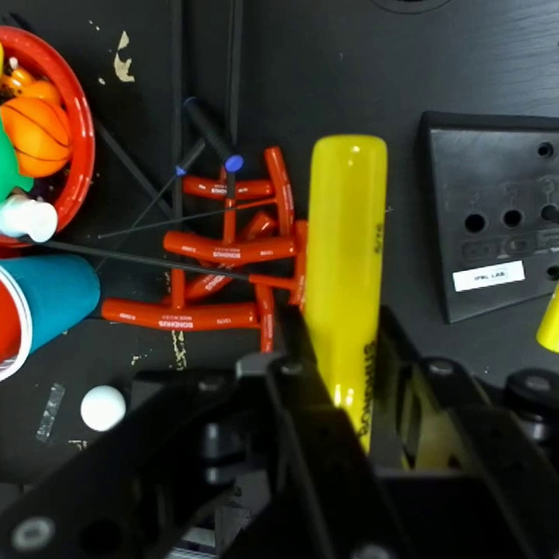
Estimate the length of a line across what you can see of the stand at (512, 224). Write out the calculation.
Physical span ≈ 11.9 cm
Opposite edges: (508, 305), (518, 117)
Apparent span = sqrt((518 - 508)^2 + (305 - 117)^2) = 188 px
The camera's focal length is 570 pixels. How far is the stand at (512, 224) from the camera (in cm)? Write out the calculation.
Depth = focal length * physical span / apparent span = 570 * 11.9 / 188 = 36.1 cm
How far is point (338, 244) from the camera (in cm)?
14.5
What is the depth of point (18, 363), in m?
0.413
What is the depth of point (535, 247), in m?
0.353
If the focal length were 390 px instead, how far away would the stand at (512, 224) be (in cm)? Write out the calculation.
Depth = focal length * physical span / apparent span = 390 * 11.9 / 188 = 24.7 cm
